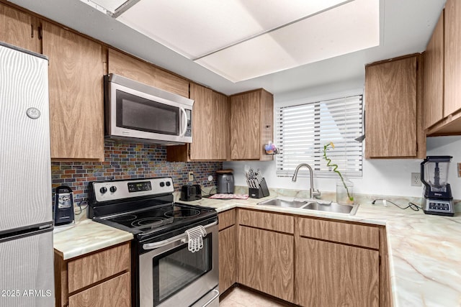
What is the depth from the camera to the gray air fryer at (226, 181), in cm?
284.0
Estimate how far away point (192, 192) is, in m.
2.400
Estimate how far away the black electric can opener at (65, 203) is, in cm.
149.9
